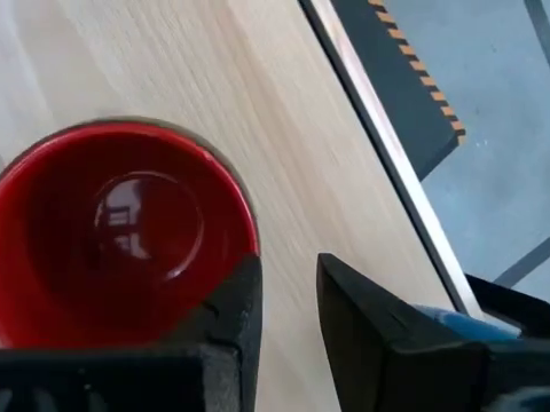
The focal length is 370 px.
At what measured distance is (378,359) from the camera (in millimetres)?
65

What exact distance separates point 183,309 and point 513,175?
1.517 meters

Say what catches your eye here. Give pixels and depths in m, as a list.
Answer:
- red mug (114, 247): 0.178 m

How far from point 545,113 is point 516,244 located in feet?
1.613

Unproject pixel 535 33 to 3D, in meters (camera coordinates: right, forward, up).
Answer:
(0.926, 1.358, 0.614)

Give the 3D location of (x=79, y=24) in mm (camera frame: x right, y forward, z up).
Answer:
(-107, 197, 99)

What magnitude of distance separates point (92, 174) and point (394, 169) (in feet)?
0.704

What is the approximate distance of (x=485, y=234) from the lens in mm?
1358

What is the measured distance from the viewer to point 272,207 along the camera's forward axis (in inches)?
9.22

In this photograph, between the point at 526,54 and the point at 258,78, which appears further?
the point at 526,54

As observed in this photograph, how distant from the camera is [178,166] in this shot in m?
0.173

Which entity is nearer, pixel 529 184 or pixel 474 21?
pixel 474 21

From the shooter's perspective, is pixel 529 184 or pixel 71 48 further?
pixel 529 184

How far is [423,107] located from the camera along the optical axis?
49.46 inches

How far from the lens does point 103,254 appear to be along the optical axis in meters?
0.176

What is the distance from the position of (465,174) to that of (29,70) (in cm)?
137.7

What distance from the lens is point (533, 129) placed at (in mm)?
1387

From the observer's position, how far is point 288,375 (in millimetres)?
245
